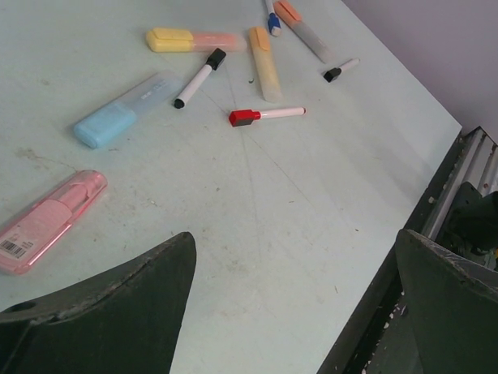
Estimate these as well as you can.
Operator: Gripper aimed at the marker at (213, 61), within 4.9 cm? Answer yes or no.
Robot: no
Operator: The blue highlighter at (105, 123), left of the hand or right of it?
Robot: left
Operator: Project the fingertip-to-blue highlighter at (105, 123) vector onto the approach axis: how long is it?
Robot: 13.4 cm
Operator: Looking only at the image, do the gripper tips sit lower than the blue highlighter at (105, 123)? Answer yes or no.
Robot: yes
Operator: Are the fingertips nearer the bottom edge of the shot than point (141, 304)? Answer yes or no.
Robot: no
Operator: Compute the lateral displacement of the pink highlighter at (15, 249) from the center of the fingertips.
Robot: left 16.5 cm
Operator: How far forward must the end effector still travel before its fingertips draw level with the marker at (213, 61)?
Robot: 27.4 cm
